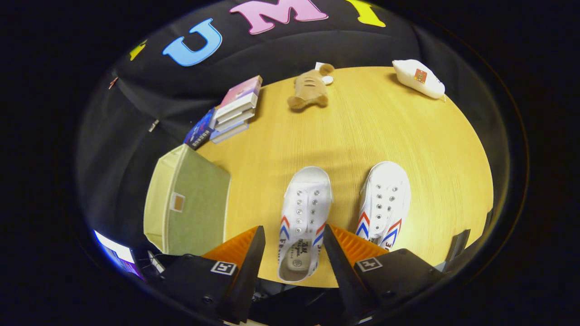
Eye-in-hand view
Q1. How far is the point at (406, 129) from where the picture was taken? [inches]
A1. about 10.6 in

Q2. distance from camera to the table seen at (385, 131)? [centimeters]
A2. about 29.1 cm

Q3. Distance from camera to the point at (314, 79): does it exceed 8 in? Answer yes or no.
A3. yes

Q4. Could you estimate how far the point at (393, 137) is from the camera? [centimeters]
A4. about 27.6 cm

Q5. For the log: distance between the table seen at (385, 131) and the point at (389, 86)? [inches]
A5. about 10.0 in

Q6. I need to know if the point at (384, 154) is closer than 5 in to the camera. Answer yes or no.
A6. no

